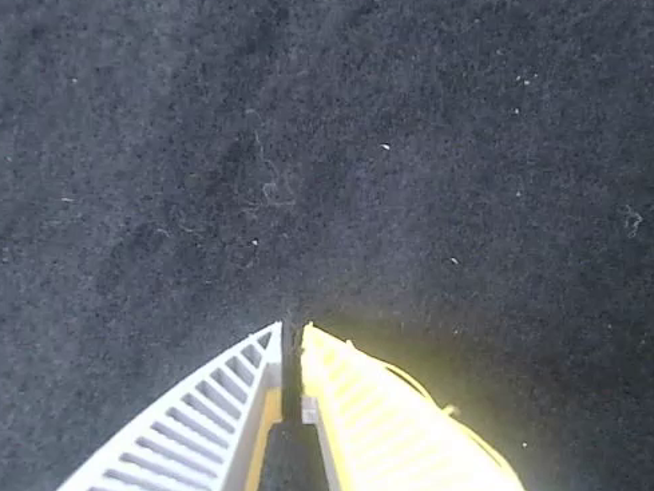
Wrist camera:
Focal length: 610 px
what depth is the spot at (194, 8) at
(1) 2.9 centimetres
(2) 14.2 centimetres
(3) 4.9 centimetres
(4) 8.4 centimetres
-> (2) 14.2 centimetres
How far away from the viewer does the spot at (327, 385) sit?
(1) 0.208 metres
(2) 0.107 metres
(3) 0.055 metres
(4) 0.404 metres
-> (2) 0.107 metres
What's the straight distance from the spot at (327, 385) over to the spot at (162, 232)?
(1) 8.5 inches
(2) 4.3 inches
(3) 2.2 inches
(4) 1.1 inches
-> (3) 2.2 inches
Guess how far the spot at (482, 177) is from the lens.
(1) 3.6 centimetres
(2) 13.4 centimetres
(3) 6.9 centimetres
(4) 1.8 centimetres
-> (2) 13.4 centimetres
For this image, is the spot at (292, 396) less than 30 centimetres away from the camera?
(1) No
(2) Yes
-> (2) Yes
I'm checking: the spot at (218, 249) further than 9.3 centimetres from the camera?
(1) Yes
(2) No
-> (1) Yes
